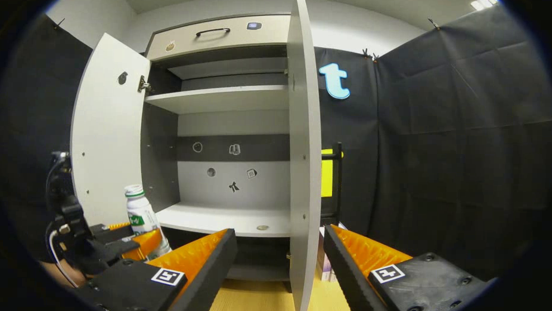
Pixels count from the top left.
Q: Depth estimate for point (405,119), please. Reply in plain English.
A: The camera is separated from point (405,119) by 36.1 inches.
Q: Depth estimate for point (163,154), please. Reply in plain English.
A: The camera is separated from point (163,154) by 26.1 inches.
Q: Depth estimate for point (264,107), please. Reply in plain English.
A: The camera is separated from point (264,107) by 29.9 inches.
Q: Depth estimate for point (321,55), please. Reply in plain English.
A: The camera is separated from point (321,55) by 44.0 inches.
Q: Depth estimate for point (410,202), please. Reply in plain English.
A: The camera is separated from point (410,202) by 33.9 inches.
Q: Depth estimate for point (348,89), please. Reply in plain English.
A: The camera is separated from point (348,89) by 44.0 inches.
